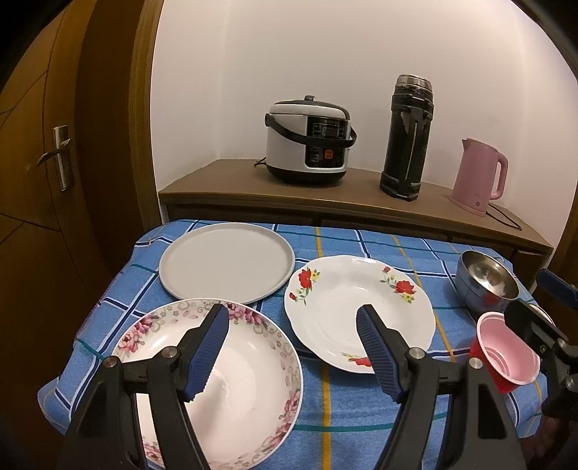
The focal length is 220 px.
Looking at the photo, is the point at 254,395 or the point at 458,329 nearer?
the point at 254,395

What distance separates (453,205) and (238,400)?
712mm

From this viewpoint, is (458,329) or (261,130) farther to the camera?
(261,130)

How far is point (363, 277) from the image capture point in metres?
0.284

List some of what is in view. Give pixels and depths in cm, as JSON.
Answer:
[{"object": "pink-flowered plate", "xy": [231, 391], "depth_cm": 15.5}]

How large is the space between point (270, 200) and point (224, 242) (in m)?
0.137

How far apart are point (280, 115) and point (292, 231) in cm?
26.0

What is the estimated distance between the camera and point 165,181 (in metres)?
0.459

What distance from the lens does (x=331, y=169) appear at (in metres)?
0.476

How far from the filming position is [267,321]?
0.198 meters

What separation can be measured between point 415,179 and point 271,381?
1.745ft

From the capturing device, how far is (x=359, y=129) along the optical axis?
26.91 inches

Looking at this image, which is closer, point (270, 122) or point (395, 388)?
point (395, 388)

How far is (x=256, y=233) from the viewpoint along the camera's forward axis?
38.5 centimetres

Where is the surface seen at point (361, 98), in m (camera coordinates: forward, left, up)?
(0.621, -0.247, 0.528)

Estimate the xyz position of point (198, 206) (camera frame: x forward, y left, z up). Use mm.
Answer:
(455, 205, 94)

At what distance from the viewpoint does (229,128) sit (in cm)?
70.1

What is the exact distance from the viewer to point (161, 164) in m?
0.422
